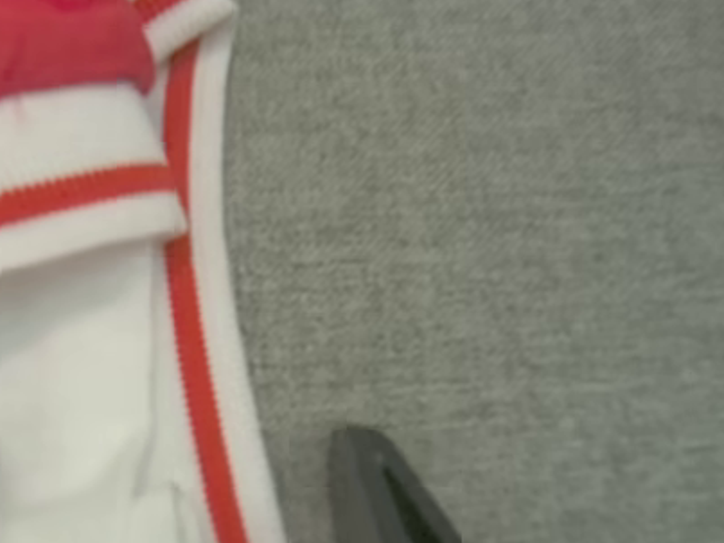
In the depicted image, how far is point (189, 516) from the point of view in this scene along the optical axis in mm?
91

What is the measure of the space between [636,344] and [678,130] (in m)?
0.031

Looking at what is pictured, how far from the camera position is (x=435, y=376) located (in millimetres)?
104

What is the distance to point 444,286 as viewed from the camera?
0.110 metres

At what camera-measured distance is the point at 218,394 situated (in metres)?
0.098

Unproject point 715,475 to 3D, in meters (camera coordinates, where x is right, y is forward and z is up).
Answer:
(0.037, 0.107, -0.023)

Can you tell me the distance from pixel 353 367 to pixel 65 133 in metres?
0.042

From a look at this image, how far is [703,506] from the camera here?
105mm

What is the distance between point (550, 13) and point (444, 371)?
0.055 metres

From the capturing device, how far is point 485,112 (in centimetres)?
12.3

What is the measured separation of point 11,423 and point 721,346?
3.20 inches

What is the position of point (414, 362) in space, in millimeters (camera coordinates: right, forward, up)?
(5, 104, -10)

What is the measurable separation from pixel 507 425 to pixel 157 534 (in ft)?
0.133

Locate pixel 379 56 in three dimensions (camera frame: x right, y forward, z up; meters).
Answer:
(0.002, 0.124, 0.027)

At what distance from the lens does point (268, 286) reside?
0.105 metres

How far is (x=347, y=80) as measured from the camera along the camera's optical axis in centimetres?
12.1

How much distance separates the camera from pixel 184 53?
11.7 cm
